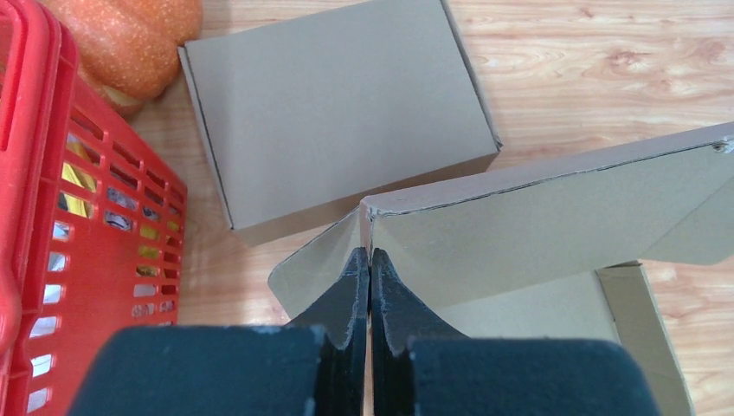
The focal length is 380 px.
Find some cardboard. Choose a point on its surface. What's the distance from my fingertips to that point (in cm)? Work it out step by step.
Where the fingertips would meet: at (370, 255), depth ≈ 14.9 cm
Cardboard: at (338, 88), depth ≈ 35.1 cm
Forward = object depth - fingertip depth = 35.1 - 14.9 = 20.2 cm
Right of the fingertips ≈ -3.2 cm
Down from the fingertips ≈ -13.3 cm
Distance = √(forward² + right² + down²) = √(20.2² + (-3.2)² + (-13.3)²) = 24.4 cm
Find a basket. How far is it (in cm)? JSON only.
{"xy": [93, 194], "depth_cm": 21.0}
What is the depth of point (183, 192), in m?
0.365
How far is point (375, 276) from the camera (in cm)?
11.1
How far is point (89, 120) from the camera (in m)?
0.210
